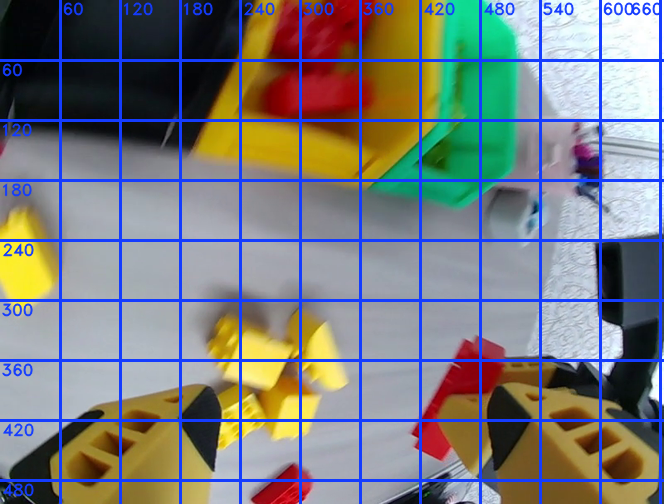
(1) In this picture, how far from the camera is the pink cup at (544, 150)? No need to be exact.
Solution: 31 centimeters
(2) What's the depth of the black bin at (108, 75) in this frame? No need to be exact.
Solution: 14 centimeters
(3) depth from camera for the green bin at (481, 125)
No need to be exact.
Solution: 29 centimeters
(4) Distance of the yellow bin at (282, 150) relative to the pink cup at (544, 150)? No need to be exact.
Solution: 28 centimeters
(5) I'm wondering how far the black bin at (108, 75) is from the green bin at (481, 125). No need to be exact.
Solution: 30 centimeters
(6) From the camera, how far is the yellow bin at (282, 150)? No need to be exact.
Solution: 18 centimeters
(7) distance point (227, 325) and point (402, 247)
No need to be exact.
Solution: 18 centimeters
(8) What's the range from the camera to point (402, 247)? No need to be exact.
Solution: 32 centimeters
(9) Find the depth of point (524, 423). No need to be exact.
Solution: 7 centimeters
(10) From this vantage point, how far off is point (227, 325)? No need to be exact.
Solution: 21 centimeters
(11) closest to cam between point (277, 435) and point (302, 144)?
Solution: point (302, 144)
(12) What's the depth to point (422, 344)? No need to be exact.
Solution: 38 centimeters
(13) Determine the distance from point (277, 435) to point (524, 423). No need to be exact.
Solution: 21 centimeters
